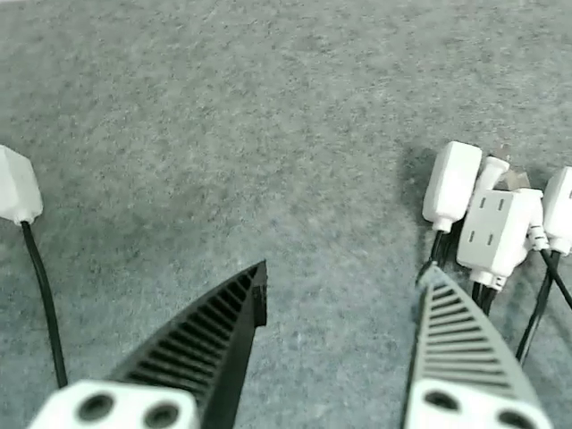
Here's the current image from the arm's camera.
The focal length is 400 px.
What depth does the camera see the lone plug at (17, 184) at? 26.3 cm
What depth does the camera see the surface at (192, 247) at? 26.8 cm
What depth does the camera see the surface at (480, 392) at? 7.4 cm
